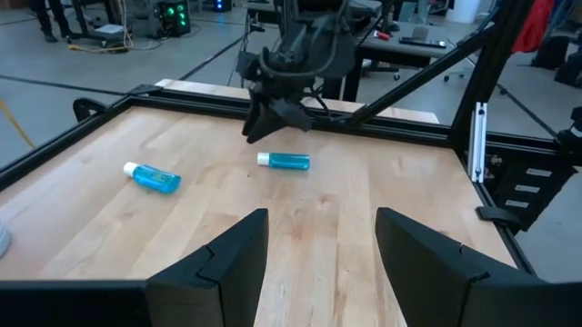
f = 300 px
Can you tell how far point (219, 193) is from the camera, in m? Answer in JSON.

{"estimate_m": 0.452}

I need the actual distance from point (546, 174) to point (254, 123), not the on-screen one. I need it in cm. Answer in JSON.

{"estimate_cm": 60.3}

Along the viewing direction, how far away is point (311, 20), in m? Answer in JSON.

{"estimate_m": 0.389}

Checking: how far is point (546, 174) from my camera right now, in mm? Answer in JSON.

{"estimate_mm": 598}

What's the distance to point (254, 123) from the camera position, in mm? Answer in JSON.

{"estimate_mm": 481}

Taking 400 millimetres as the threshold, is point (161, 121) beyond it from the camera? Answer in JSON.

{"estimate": true}

